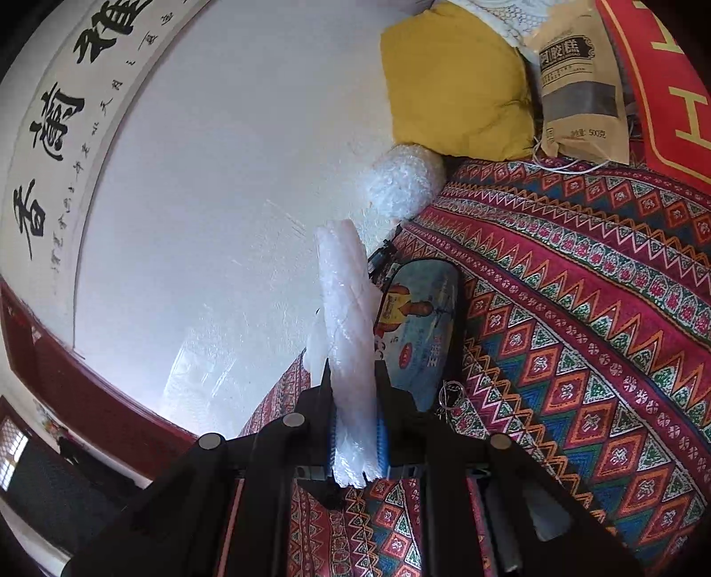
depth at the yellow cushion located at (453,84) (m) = 0.362
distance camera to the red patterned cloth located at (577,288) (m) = 0.208
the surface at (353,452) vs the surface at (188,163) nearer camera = surface at (353,452)
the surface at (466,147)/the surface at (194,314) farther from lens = surface at (194,314)
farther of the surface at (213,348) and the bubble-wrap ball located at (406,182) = surface at (213,348)
